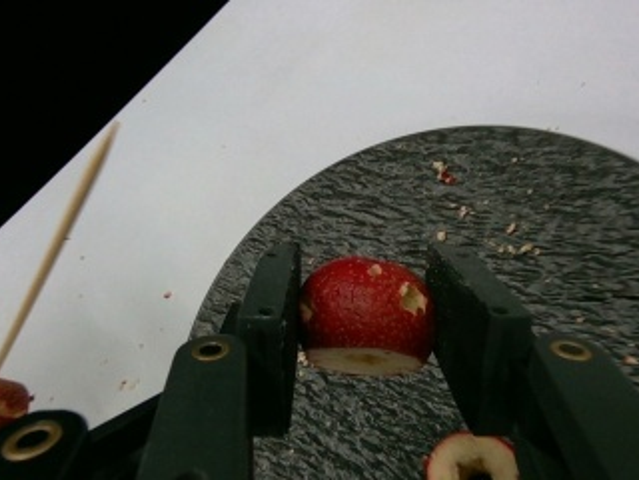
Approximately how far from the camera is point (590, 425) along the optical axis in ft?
0.162

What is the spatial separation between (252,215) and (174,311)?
0.236 feet

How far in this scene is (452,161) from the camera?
0.643 feet

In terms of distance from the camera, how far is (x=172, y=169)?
336 millimetres

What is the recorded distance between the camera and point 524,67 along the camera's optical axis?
0.765 feet

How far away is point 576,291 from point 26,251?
1.316 feet

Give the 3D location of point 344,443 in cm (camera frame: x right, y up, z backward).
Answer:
(0.9, -7.4, -15.9)

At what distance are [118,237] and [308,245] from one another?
6.96 inches

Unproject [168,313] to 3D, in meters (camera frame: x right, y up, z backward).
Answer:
(-0.087, -0.042, -0.252)

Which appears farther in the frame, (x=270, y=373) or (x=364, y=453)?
(x=364, y=453)

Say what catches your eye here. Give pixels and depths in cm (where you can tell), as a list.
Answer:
- black plate (604, 261): 14.8 cm
- small cored ring (472, 459)
- red fruit chunk (364, 311): 8.5 cm

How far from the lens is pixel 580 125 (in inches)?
7.80

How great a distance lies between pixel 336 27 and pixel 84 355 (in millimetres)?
297

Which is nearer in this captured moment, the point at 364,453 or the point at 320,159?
the point at 364,453

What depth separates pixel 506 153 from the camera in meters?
0.184

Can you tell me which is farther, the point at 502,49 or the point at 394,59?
the point at 394,59

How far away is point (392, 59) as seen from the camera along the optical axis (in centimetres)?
28.9

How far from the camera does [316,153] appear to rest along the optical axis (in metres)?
0.271
